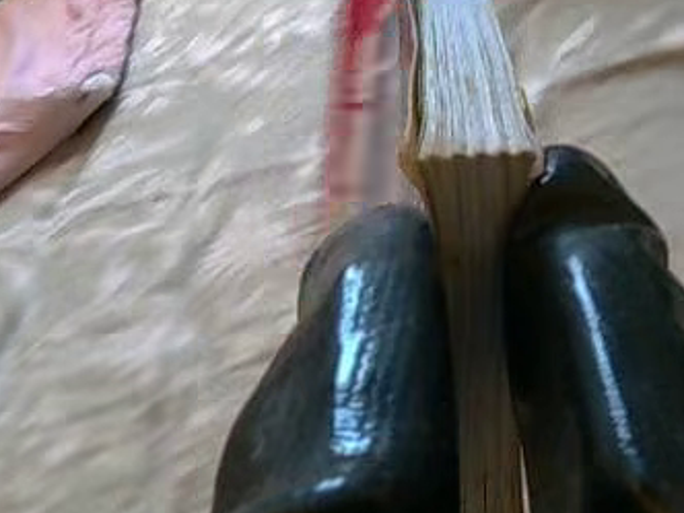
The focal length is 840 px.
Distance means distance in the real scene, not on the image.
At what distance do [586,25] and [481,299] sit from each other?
703 millimetres

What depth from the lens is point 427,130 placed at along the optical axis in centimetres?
8.0

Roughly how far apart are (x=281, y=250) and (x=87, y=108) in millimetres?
331

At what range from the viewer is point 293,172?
0.710m

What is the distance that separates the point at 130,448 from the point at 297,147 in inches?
11.97

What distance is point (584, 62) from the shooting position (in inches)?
26.93

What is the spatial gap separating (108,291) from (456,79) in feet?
2.032

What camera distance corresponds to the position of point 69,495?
1.758 feet

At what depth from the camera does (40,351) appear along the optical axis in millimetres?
647

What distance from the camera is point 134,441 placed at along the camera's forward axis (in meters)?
0.552

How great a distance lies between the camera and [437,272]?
0.241ft

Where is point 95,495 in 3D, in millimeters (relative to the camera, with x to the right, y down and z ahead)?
(-153, 150, 529)

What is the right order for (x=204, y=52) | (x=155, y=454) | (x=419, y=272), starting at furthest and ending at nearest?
(x=204, y=52) → (x=155, y=454) → (x=419, y=272)

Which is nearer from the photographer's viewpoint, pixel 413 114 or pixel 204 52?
pixel 413 114

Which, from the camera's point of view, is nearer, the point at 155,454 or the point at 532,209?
the point at 532,209

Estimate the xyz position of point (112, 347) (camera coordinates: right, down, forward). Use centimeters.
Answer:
(-16.7, 6.8, 62.5)

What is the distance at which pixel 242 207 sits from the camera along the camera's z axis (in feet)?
2.290

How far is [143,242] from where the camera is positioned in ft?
2.317

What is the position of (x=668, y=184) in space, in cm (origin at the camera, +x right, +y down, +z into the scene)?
(23.0, -5.1, 55.5)

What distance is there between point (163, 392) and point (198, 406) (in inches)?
1.31

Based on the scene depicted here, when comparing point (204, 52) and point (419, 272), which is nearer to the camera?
point (419, 272)

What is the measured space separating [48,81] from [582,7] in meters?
0.558

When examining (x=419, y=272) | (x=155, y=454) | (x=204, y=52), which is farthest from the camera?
(x=204, y=52)
